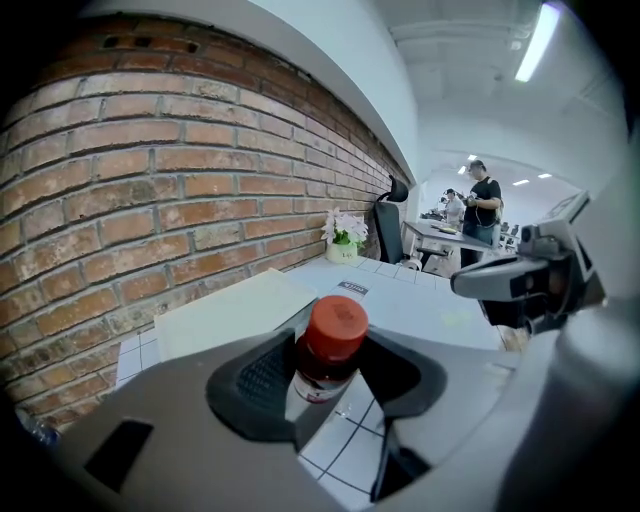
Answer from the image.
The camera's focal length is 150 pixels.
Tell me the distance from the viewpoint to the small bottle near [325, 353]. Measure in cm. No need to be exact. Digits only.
7
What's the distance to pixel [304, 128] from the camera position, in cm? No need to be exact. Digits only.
42
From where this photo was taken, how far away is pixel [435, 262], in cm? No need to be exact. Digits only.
265
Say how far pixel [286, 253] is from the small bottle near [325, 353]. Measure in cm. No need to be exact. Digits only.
45
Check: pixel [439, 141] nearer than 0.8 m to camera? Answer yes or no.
no
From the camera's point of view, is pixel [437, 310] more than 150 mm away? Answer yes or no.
yes
